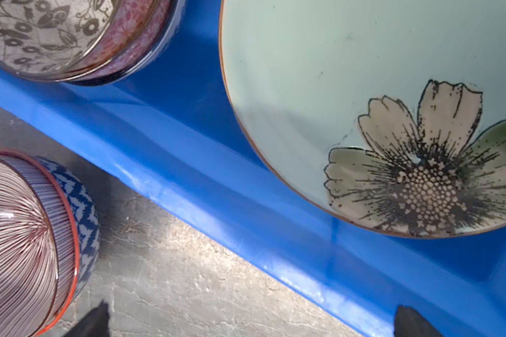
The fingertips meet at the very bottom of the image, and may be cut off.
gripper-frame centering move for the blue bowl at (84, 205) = left by 10.9 centimetres, down by 4.9 centimetres
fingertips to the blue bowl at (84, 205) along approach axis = 11.6 centimetres
